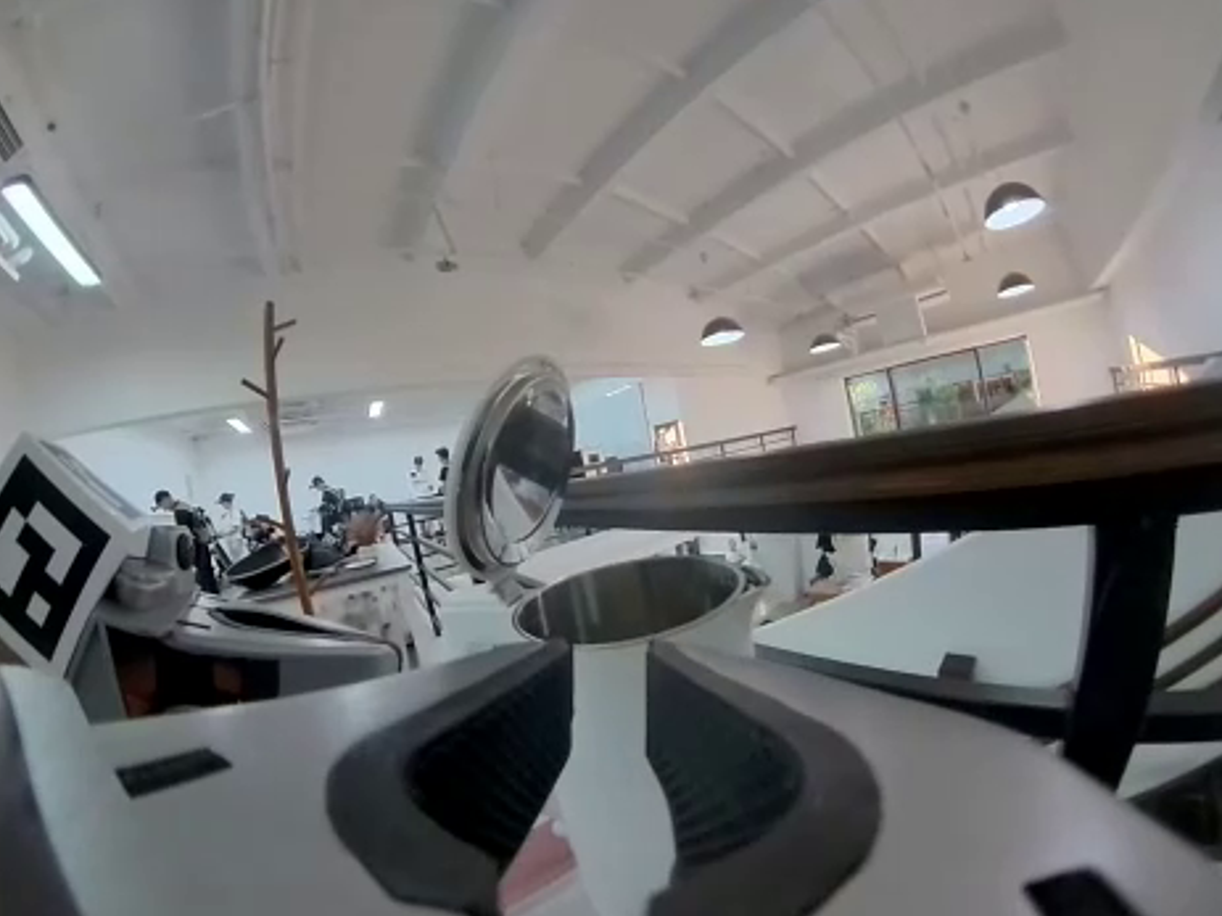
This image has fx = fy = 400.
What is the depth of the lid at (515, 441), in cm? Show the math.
Physical size ≈ 12.5 cm
Endpoints: (482, 577), (537, 357)
Apparent size = √((537 - 482)² + (577 - 357)²) = 227 px
Distance from the camera = focal length · physical size / apparent size = 400 · 12.5 / 227 = 22.0 cm
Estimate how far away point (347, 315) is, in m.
3.508
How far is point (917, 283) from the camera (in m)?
4.744
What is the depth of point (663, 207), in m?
4.078
